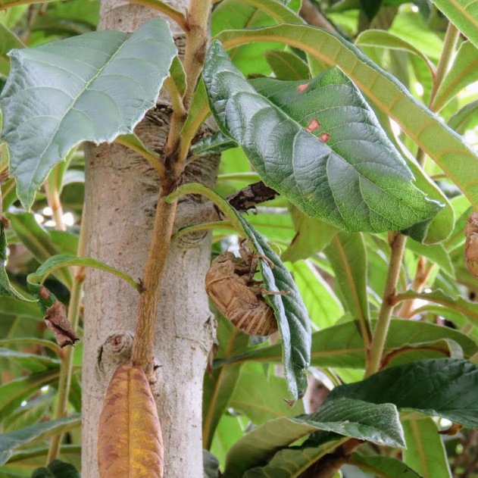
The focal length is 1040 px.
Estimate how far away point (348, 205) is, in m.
0.302
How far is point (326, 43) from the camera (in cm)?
36.1
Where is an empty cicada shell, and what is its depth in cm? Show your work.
Location: (241, 292)
Edges: (220, 254), (263, 335)
Size in pixels = √((263 - 220)² + (335 - 254)²) = 92 px
Actual size ≈ 3.1 cm
Depth = focal length × actual size / size in pixels = 1040 × 3.1 / 92 = 35.0 cm
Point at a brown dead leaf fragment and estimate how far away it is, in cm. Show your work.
Location: (60, 325)
Edges: (51, 305), (69, 345)
Size in pixels = √((69 - 51)² + (345 - 305)²) = 44 px
Actual size ≈ 1.5 cm
Depth = focal length × actual size / size in pixels = 1040 × 1.5 / 44 = 35.5 cm
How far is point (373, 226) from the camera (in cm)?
30.4
